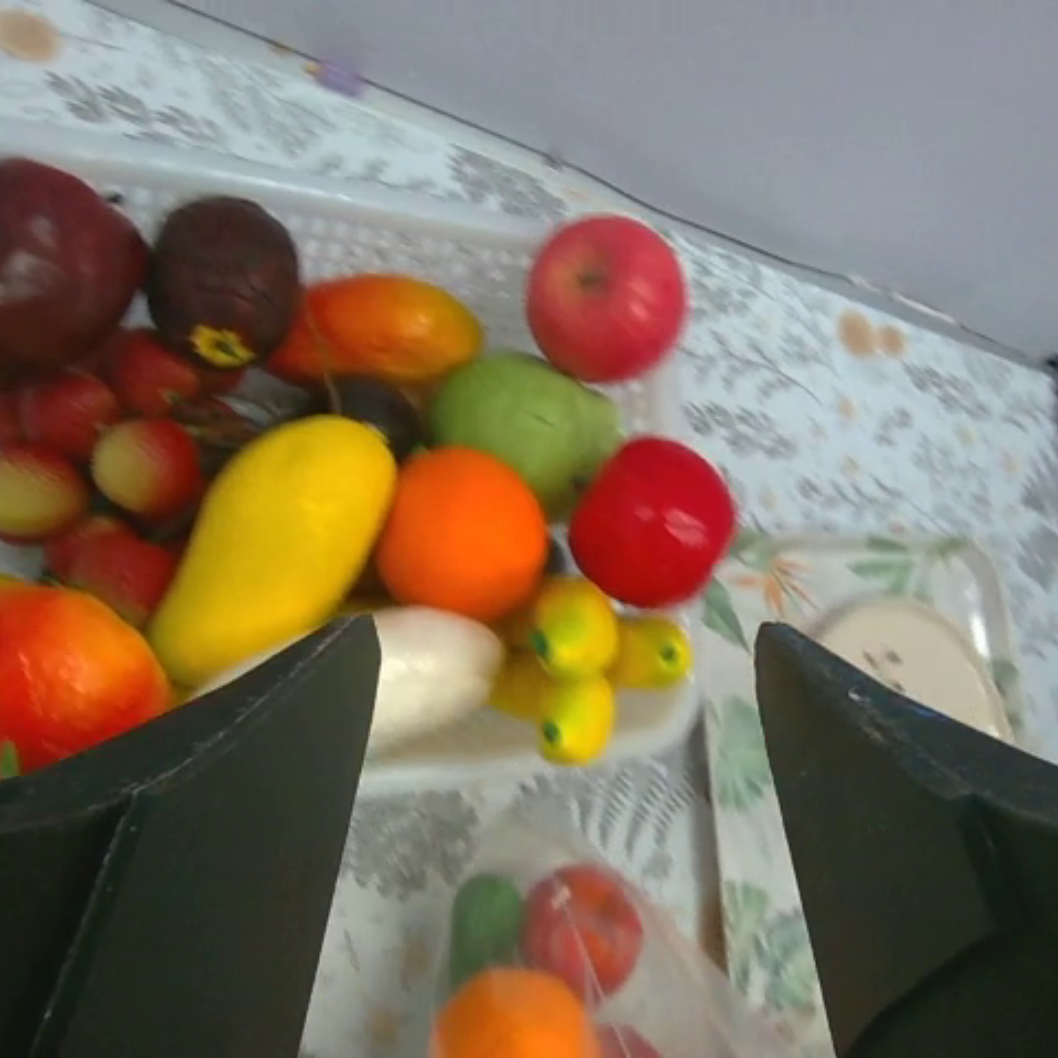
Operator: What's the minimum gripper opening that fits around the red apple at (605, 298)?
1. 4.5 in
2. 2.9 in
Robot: 2.
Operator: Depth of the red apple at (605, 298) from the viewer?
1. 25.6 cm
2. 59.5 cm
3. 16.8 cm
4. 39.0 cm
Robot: 4.
